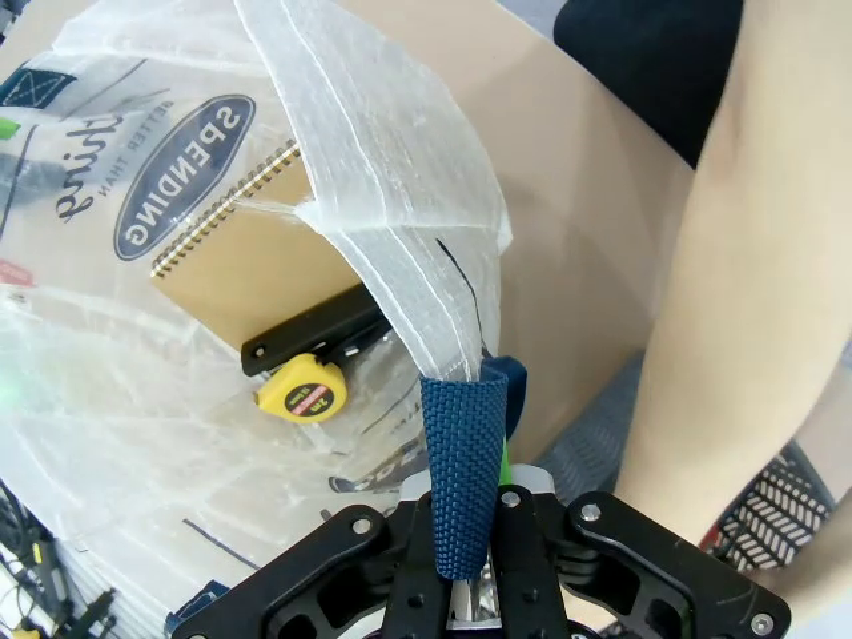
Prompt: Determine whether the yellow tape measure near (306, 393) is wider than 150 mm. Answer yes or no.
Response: no

